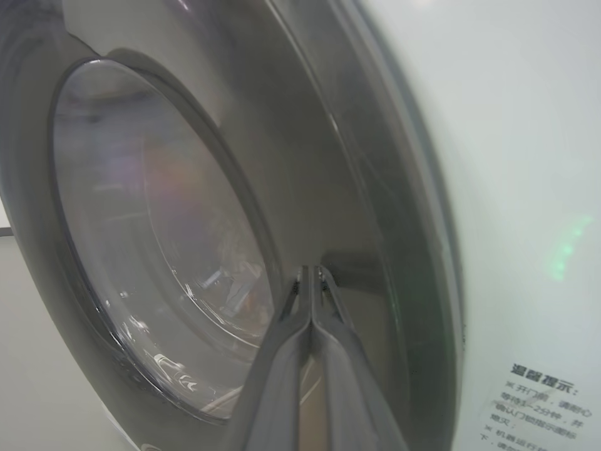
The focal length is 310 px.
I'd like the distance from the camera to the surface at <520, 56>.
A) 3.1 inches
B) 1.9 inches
A)
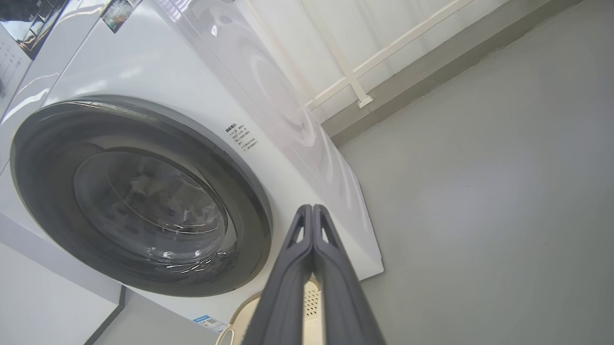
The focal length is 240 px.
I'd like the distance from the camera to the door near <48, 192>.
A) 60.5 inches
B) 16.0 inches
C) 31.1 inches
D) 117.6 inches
B)
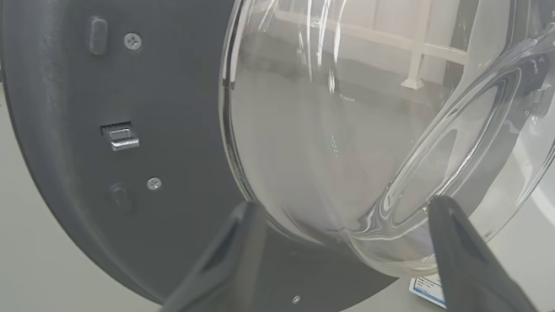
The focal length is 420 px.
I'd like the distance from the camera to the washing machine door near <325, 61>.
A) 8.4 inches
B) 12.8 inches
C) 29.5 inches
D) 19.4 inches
A)
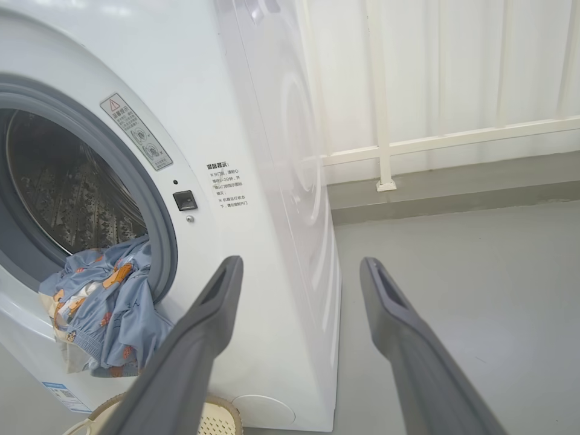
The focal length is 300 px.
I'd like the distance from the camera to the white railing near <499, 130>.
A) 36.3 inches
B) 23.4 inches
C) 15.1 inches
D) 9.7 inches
A)
